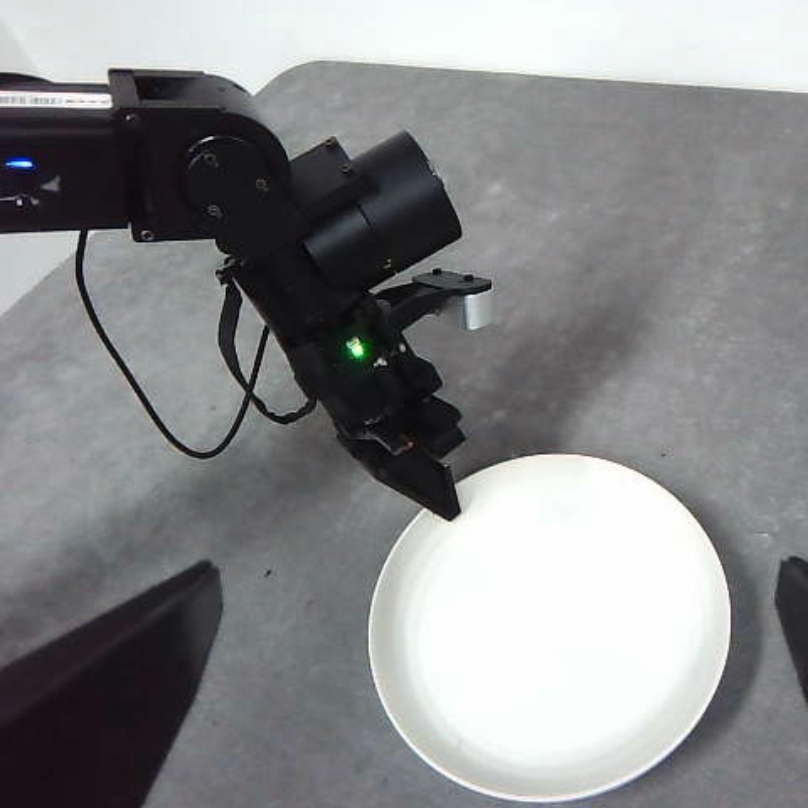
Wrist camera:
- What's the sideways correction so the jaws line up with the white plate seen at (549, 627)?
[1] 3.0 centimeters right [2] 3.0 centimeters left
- [1] 3.0 centimeters right
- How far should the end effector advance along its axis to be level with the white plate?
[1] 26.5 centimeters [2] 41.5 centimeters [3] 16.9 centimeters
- [1] 26.5 centimeters
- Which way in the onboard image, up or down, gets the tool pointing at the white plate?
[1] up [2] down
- [2] down
